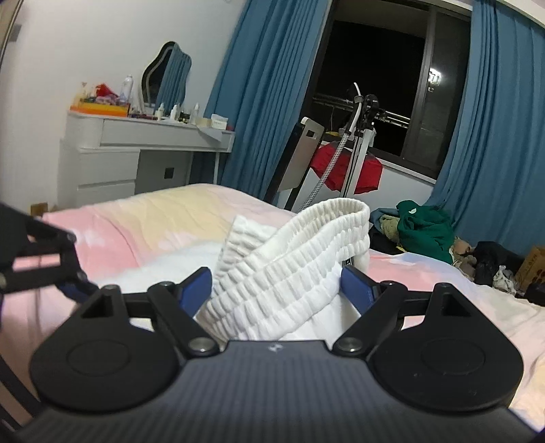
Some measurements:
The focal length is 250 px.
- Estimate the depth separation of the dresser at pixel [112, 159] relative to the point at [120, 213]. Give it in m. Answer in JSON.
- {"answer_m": 0.66}
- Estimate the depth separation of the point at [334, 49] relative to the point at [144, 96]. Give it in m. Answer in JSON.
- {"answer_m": 0.39}
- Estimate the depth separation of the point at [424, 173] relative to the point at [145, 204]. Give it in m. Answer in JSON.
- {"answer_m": 1.04}
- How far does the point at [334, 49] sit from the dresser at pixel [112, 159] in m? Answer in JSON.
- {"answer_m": 1.95}
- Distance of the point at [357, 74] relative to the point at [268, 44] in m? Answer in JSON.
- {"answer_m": 0.80}
